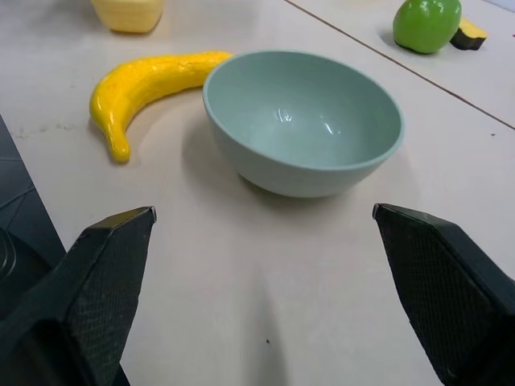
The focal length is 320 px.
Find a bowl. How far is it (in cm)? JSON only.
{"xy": [302, 121], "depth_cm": 26.5}
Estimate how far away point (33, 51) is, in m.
0.310
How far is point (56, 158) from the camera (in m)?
0.228
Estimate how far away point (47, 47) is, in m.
0.319
